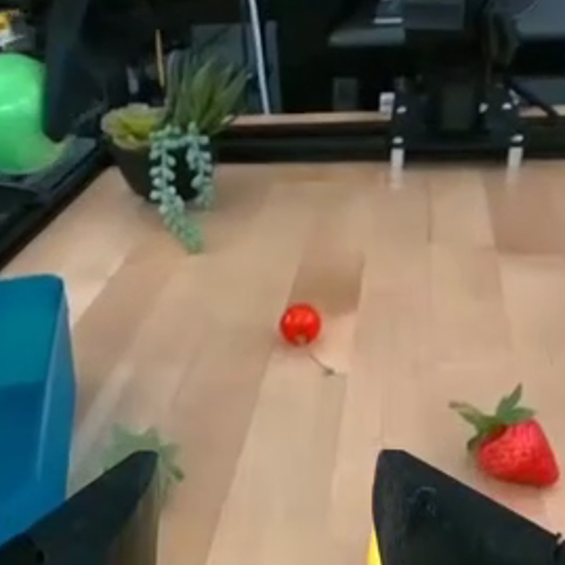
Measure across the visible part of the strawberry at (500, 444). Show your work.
True span ~ 3.0 cm
Endpoints: (476, 457), (538, 426)
Span in pixels = sqrt((538 - 476)**2 + (457 - 426)**2) = 69 px
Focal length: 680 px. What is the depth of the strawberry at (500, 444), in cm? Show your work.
Distance from the camera = focal length * true span / span in pixels = 680 * 3.0 / 69 = 29.6 cm
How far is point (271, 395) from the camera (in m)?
0.38
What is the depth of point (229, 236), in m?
0.56
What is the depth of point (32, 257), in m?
0.57
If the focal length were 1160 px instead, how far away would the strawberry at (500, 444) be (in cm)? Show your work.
Distance from the camera = focal length * true span / span in pixels = 1160 * 3.0 / 69 = 50.4 cm
